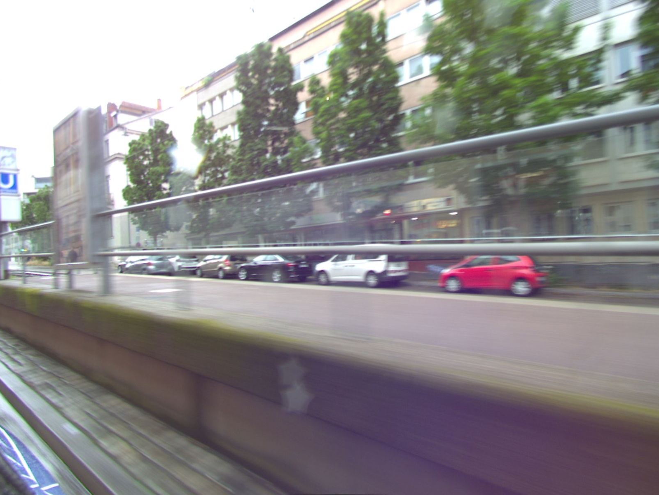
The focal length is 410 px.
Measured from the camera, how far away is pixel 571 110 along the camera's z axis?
1401 millimetres

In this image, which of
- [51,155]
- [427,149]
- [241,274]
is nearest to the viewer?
[427,149]

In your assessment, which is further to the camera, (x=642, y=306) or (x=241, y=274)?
(x=241, y=274)

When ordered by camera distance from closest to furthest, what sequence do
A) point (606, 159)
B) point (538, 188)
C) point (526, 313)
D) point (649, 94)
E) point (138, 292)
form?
1. point (649, 94)
2. point (138, 292)
3. point (526, 313)
4. point (538, 188)
5. point (606, 159)

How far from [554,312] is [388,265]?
26.7 ft

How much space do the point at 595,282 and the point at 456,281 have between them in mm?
4508

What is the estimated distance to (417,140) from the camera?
1756 millimetres

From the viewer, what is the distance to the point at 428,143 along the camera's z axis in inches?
71.6

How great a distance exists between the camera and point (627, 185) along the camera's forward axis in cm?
1627

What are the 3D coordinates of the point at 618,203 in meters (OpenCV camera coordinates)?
(12.26, -1.82, 17.03)

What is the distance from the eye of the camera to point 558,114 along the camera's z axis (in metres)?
1.47

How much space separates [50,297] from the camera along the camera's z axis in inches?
193

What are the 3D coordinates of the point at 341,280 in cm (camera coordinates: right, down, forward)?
(53, 138, 1791)

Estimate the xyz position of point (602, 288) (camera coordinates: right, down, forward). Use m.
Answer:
(9.04, 1.33, 13.30)

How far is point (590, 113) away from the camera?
1359 millimetres

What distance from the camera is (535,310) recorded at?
9020mm

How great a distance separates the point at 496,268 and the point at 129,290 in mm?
11531

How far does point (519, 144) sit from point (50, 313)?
5966 millimetres

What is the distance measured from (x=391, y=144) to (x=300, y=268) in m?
18.4

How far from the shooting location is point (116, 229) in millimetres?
43494

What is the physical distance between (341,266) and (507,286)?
7072 millimetres

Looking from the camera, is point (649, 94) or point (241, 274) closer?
point (649, 94)

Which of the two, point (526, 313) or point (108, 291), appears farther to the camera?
point (526, 313)
